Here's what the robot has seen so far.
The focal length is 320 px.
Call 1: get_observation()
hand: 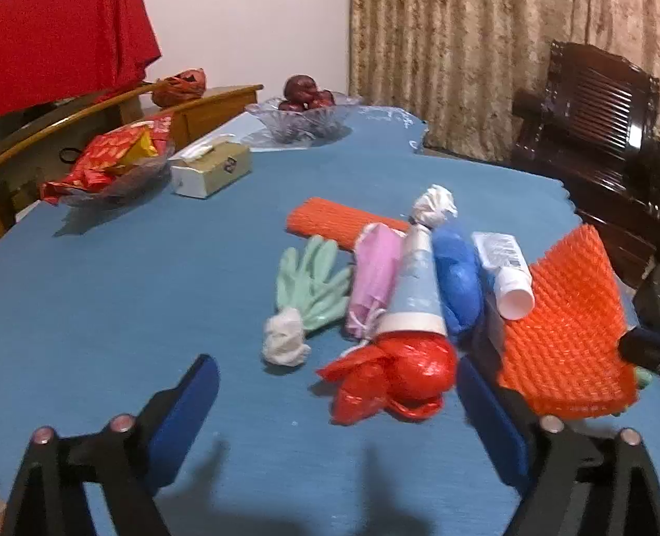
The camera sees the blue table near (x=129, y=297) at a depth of 30.5 cm.
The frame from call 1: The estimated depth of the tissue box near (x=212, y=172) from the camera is 46.9 cm.
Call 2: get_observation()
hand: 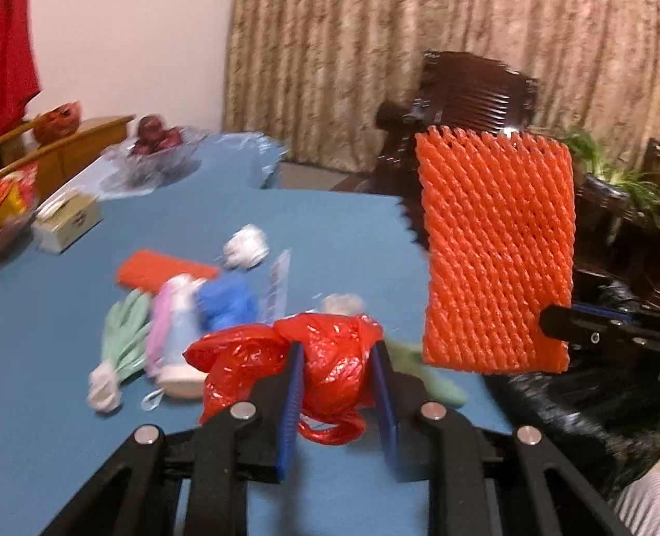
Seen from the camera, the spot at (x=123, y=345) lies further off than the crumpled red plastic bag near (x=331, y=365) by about 14.5 cm.
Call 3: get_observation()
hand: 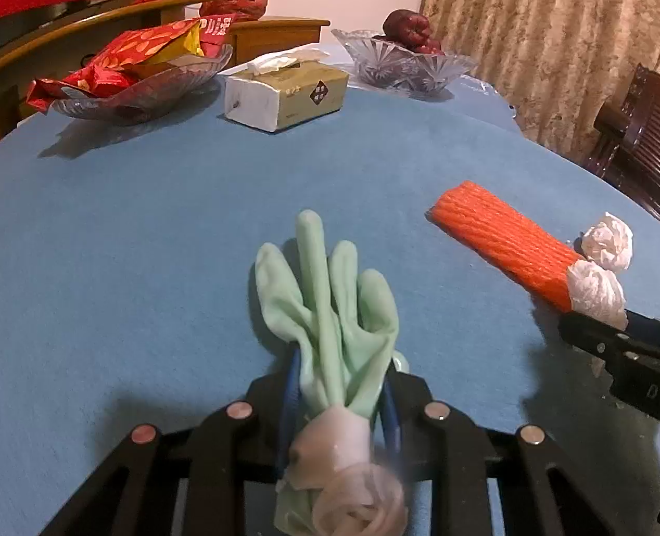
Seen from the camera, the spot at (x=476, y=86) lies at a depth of 67.4 cm.
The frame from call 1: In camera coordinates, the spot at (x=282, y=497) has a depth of 15.5 cm.
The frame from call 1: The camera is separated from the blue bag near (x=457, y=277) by 21.7 cm.
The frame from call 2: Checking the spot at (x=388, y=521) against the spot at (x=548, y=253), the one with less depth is the spot at (x=548, y=253).
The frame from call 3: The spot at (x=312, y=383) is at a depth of 10.5 cm.
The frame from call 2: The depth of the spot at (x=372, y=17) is 167.4 cm.
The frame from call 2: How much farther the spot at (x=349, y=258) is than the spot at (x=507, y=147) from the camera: 28.6 cm.
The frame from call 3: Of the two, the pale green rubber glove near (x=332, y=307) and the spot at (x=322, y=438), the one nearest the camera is the spot at (x=322, y=438).
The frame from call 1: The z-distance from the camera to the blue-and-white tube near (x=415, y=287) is 21.0 cm.
